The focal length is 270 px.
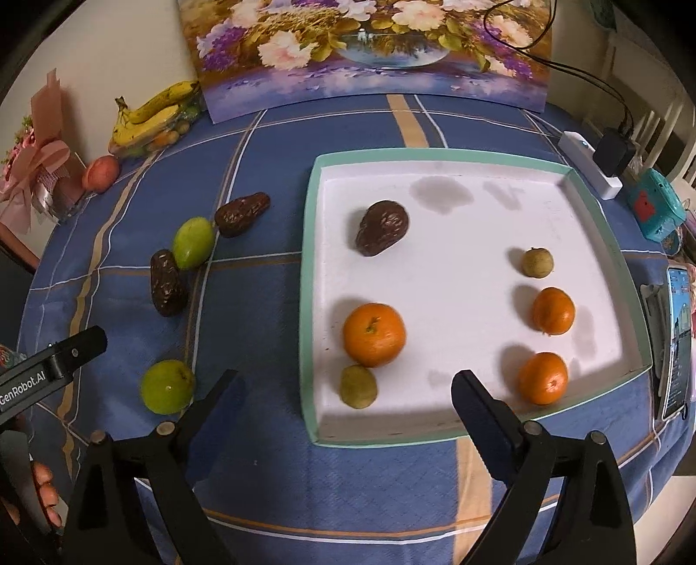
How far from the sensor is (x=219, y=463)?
0.151 meters

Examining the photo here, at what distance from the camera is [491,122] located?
276 mm

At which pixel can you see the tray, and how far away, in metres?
[307, 278], 0.173 metres

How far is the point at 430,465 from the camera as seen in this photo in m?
0.141

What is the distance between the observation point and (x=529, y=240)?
0.196 m

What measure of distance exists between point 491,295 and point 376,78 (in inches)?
14.09

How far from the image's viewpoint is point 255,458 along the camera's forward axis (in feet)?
0.499

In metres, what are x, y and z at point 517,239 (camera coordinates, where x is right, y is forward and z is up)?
(0.151, 0.197, 0.052)

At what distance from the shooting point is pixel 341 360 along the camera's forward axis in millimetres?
174

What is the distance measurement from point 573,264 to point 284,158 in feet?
1.050

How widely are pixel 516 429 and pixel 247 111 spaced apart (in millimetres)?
492

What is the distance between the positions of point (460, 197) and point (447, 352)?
5.73 inches

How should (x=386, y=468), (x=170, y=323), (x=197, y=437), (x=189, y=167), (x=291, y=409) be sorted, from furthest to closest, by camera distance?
(x=189, y=167) > (x=170, y=323) > (x=291, y=409) > (x=386, y=468) > (x=197, y=437)

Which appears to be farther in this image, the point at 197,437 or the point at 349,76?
the point at 349,76

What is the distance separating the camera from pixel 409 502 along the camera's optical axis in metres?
0.131

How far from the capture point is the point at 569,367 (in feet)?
0.490

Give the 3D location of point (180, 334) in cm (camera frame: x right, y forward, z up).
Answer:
(-14.1, 19.5, -3.1)

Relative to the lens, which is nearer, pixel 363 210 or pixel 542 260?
pixel 542 260
